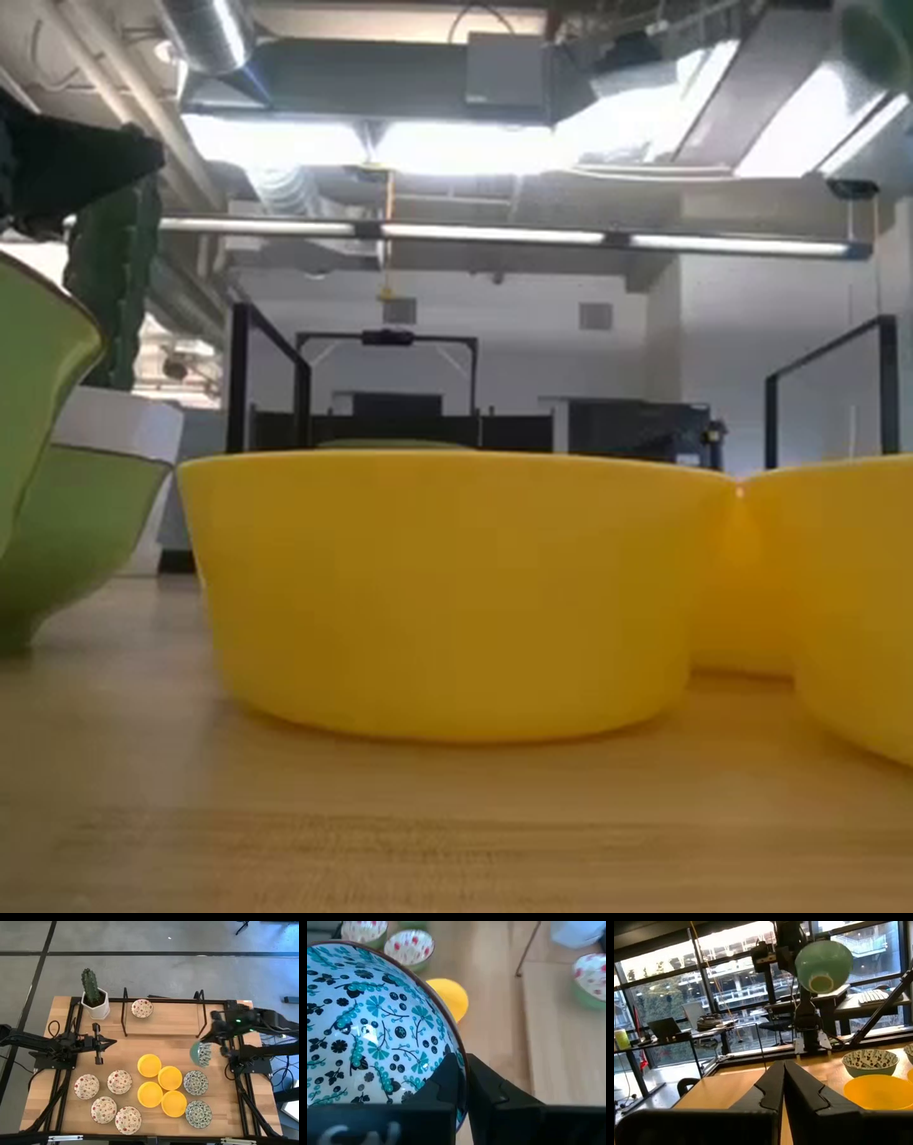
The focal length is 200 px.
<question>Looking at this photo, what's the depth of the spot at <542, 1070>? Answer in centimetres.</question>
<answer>38</answer>
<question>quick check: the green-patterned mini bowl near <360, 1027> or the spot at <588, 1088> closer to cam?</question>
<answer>green-patterned mini bowl near <360, 1027></answer>
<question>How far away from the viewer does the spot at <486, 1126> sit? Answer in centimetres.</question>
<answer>7</answer>
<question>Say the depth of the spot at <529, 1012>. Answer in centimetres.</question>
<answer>44</answer>
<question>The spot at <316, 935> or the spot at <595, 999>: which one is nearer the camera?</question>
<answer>spot at <595, 999></answer>
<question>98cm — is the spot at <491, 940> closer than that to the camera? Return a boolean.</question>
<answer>true</answer>
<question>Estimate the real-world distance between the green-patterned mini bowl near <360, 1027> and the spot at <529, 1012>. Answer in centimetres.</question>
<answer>38</answer>
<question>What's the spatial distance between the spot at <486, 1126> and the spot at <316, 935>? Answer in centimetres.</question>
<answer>71</answer>
